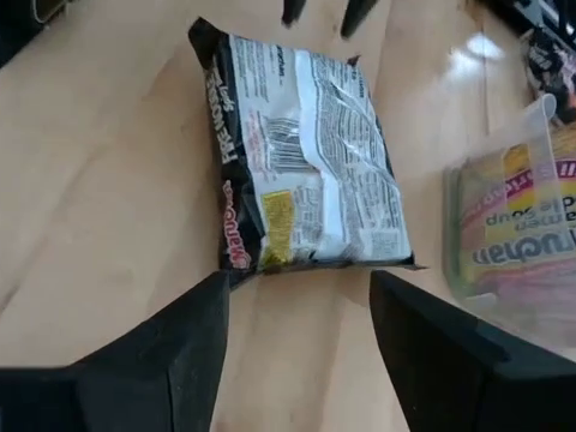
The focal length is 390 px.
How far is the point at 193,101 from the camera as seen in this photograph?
0.213m

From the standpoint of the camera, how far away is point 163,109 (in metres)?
0.201

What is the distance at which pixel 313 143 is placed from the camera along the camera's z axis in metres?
0.191

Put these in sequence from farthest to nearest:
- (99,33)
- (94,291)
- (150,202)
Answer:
(99,33) → (150,202) → (94,291)

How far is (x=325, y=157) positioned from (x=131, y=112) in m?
0.099

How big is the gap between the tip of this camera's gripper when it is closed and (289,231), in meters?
0.063

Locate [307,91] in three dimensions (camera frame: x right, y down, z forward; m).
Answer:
(0.010, -0.063, 0.199)

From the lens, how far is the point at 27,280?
0.139m

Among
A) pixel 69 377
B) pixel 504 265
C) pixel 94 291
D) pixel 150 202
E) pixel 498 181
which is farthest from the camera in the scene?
pixel 498 181

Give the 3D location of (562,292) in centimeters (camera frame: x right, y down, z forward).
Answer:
(15.1, 4.2, 22.1)

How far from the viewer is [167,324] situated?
7.1cm

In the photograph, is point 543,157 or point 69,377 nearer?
point 69,377

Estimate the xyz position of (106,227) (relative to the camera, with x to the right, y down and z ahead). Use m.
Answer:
(-0.077, 0.005, 0.162)

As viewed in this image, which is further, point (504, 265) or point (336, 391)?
point (504, 265)

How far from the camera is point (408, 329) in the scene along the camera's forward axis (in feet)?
0.273

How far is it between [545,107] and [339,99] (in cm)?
15.0

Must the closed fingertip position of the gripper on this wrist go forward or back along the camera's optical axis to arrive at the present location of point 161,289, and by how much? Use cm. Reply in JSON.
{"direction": "forward", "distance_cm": 5.4}

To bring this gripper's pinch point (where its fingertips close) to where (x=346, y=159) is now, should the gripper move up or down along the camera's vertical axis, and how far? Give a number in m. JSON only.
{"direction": "up", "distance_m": 0.049}

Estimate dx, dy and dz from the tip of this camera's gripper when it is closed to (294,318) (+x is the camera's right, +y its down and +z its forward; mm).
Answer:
(-2, 31, 83)

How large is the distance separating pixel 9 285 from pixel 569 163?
11.46 inches

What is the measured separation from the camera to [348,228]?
18.7 cm

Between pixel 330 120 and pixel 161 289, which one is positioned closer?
pixel 161 289

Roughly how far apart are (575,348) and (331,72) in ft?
0.865

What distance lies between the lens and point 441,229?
11.18 inches

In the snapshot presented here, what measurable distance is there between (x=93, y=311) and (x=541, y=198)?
0.237 metres

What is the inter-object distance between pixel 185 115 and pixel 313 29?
5.90 inches

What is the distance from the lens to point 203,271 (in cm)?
17.7
